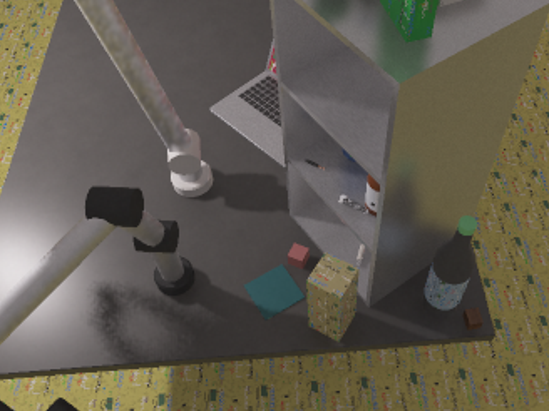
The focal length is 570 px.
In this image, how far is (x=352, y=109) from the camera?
0.94m

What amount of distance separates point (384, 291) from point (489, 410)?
79.3 cm

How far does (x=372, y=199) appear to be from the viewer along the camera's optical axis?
1.02 meters

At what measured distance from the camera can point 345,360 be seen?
181.2 centimetres

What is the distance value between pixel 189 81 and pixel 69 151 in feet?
1.21

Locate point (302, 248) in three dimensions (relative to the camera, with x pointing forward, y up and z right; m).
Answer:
(1.243, -0.092, 0.062)

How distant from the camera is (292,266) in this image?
4.131ft

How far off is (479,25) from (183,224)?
82.7 centimetres

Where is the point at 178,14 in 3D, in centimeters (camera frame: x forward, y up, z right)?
(180.2, 59.1, -29.1)

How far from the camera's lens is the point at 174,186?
1377 mm

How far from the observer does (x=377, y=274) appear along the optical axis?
3.555 ft

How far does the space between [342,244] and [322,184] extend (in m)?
0.21

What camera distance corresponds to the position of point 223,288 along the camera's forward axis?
1243 millimetres

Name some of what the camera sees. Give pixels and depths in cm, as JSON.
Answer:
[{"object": "tile", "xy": [273, 291], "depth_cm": 122.5}]

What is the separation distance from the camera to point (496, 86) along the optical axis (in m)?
0.83
